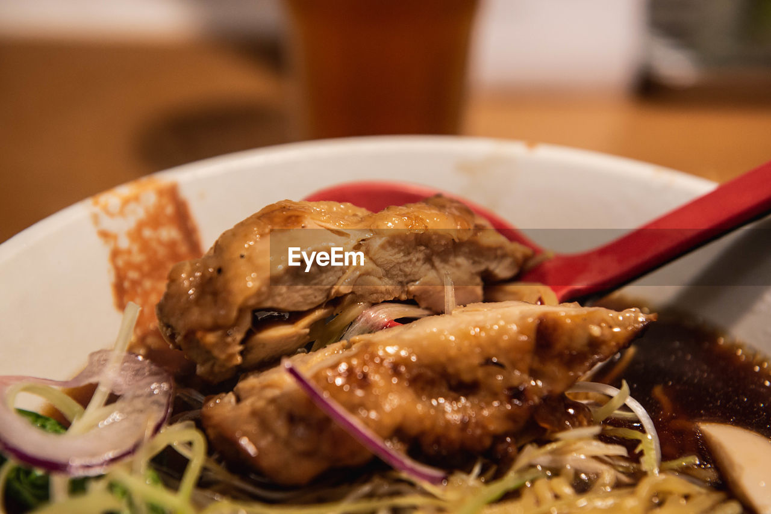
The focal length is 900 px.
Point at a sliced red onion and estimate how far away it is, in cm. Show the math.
Position in the image: (363, 431)
Edge pixels: (283, 362), (440, 483)
Size in the image = √((440 − 283)² + (483 − 362)²) = 198 px
Real size ≈ 3.3 cm
Distance from the camera = focal length × real size ÷ size in the image = 900 × 3.3 ÷ 198 = 15.0 cm
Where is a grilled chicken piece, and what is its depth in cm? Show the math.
Position in the image: (418, 387)
Edge pixels: (211, 440), (652, 316)
Size in the image = √((652 − 211)² + (440 − 316)²) = 458 px
Real size ≈ 8.2 cm
Distance from the camera = focal length × real size ÷ size in the image = 900 × 8.2 ÷ 458 = 16.1 cm
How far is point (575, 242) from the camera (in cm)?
23.7
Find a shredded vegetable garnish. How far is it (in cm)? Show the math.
Position in the image: (641, 415)
Edge pixels: (595, 382), (661, 461)
Size in the image = √((661 − 595)² + (461 − 382)²) = 103 px
Real size ≈ 2.1 cm
Distance from the camera = focal length × real size ÷ size in the image = 900 × 2.1 ÷ 103 = 18.3 cm
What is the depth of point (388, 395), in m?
0.156
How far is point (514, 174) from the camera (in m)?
0.240
